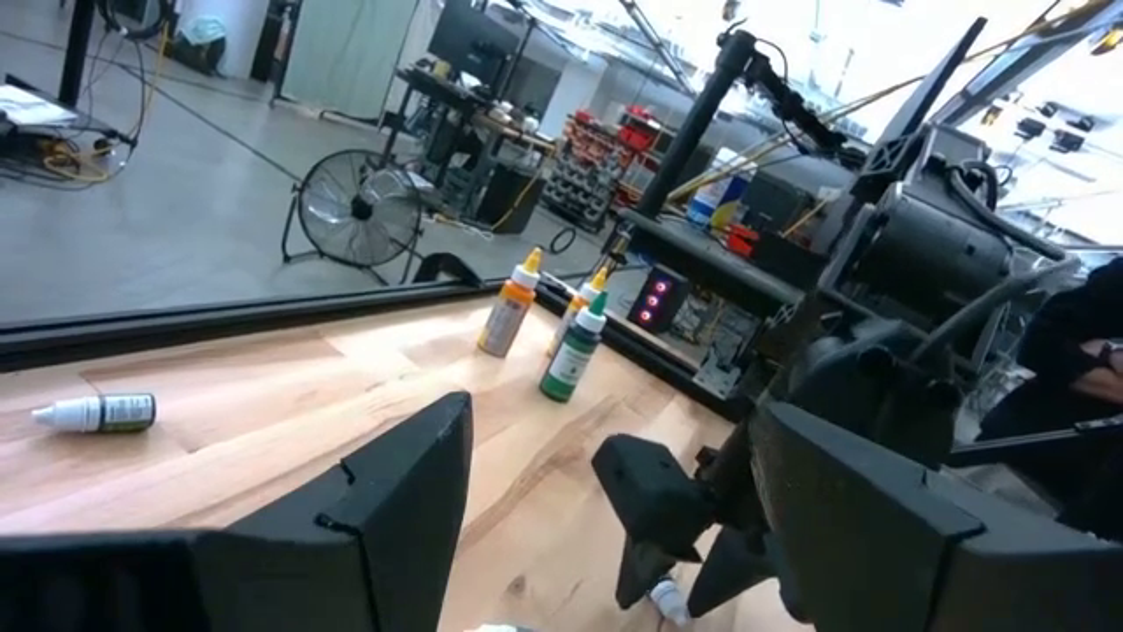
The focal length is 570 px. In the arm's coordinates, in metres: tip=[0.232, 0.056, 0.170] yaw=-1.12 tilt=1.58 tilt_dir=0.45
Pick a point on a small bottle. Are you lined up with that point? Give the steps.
Small bottle: at (107, 413)
Where the gripper would land if lowered straight down: below the image
Offset right in the image ≈ -0.194 m
Offset up in the image ≈ 0.167 m
Image right, in the arm's axes = (cos(yaw), sin(yaw)) = (cos(-1.12), sin(-1.12)) = (0.436, -0.900)
Image up, in the arm's axes = (-sin(yaw), cos(yaw)) = (0.900, 0.436)
Move = offset right × image right + offset up × image up = -0.194 × (0.436, -0.900) + 0.167 × (0.900, 0.436) = (0.066, 0.247) m
Target = tip + move = (0.232, 0.056) + (0.066, 0.247) = (0.298, 0.303) m
Length of the move = √(0.066² + 0.247²) = 0.256 m
Lined up (within 0.02 m)? 0.256 ≥ 0.02, so no
